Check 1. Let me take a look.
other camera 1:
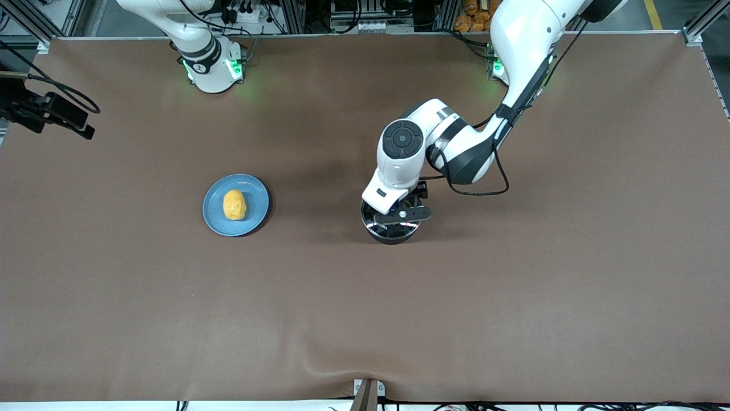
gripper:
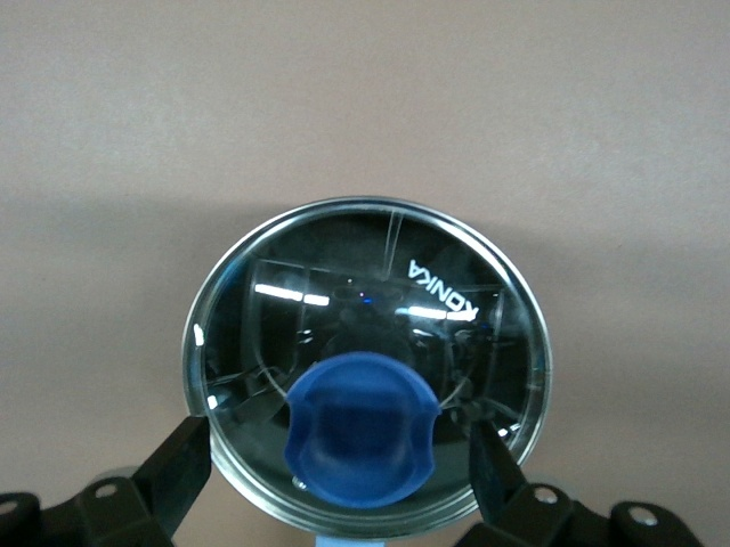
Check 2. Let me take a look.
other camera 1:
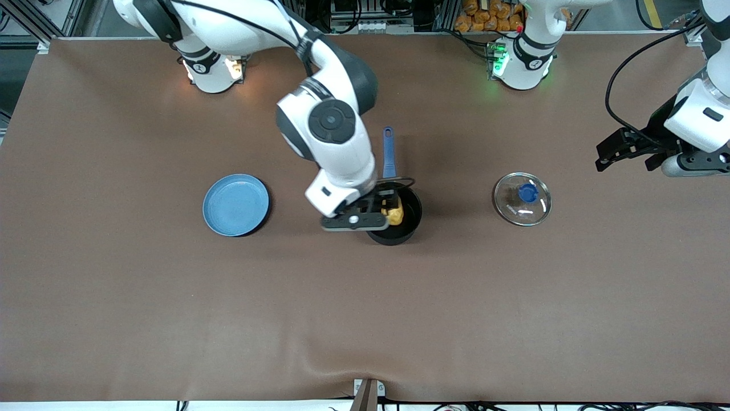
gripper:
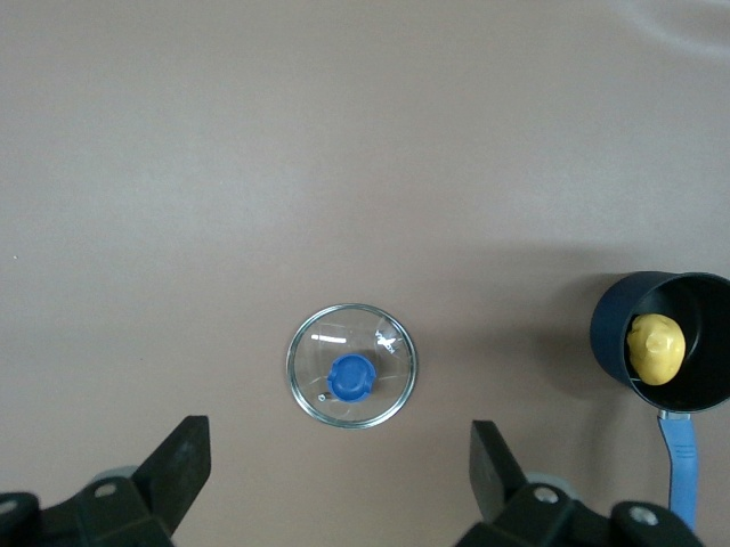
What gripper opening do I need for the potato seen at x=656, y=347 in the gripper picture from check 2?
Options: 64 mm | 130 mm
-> 64 mm
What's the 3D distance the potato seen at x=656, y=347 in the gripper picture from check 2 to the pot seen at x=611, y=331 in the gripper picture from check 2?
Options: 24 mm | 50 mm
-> 50 mm
